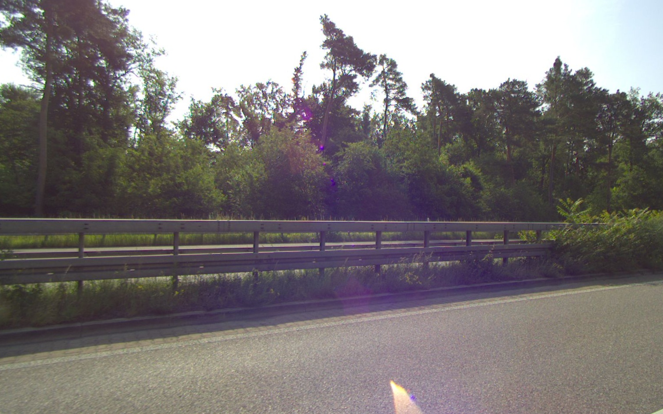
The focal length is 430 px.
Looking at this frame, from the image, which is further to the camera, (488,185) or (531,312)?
(488,185)

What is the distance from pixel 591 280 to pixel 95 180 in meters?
31.1

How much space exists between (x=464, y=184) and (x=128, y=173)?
3091 cm

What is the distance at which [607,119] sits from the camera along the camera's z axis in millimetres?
56293

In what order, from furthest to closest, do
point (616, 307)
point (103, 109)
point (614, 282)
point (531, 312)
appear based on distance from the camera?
point (103, 109)
point (614, 282)
point (616, 307)
point (531, 312)

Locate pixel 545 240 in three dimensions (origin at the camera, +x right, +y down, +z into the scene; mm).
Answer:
(6001, 906, 11882)

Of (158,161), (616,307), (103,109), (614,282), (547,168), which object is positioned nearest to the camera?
(616,307)

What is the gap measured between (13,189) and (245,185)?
579 inches

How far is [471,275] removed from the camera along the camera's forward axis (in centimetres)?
894

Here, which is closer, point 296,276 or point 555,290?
point 296,276

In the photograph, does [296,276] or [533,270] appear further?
[533,270]

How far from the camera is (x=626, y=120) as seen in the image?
58060 millimetres

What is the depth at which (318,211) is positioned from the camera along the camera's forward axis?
118 feet

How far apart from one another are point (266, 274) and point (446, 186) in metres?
38.0

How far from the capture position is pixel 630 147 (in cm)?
6158

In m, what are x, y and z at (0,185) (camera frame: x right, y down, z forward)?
(-21.19, -1.33, 28.16)

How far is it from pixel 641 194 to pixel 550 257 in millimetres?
67249

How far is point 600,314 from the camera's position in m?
6.53

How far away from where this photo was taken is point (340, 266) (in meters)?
7.79

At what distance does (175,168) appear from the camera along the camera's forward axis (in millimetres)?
33240

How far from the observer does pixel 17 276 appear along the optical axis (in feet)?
18.6

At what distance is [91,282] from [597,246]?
11300 millimetres

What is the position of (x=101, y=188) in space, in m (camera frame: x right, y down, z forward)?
(-16.00, -1.21, 30.41)
